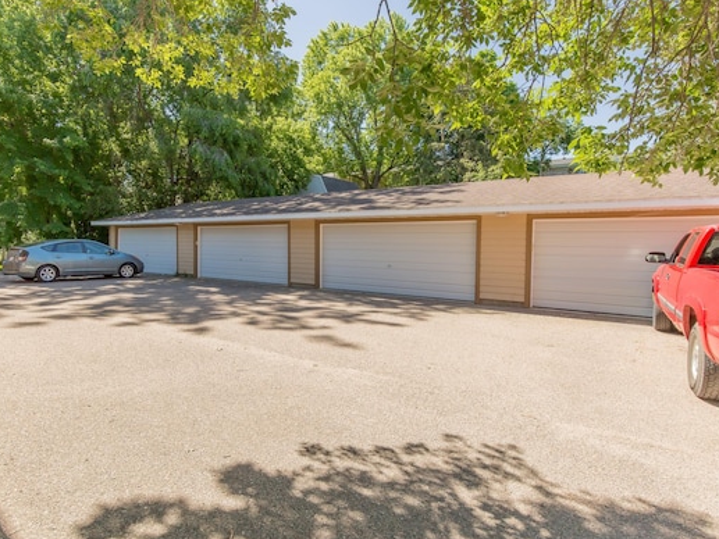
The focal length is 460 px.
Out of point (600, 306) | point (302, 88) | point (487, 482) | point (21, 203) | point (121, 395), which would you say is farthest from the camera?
point (302, 88)

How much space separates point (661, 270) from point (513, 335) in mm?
2379

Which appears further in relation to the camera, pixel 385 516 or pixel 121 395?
pixel 121 395

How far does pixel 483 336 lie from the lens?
7.36 meters

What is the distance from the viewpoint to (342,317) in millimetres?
8765

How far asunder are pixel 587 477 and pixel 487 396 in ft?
4.95

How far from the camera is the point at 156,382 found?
4.44 m

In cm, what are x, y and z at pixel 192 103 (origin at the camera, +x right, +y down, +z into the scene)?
(-757, -751, 2025)

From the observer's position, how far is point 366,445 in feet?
10.8

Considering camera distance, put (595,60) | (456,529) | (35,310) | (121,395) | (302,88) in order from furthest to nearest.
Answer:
(302,88) → (35,310) → (595,60) → (121,395) → (456,529)

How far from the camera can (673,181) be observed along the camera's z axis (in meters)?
10.1

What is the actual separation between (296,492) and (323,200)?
12.5m

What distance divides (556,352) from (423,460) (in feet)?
13.2

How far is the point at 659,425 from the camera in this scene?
388 centimetres

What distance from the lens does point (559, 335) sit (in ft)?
25.0

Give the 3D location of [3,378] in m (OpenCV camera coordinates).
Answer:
(-3.58, 1.10, 4.36)

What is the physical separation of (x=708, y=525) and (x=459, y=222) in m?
9.32

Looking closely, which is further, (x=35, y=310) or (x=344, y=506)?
(x=35, y=310)

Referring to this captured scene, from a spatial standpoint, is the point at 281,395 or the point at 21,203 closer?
the point at 281,395

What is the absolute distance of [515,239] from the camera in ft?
35.2

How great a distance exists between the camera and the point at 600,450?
11.1 ft

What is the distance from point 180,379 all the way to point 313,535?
2810 millimetres

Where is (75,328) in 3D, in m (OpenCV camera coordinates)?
(-4.40, 0.92, 6.82)
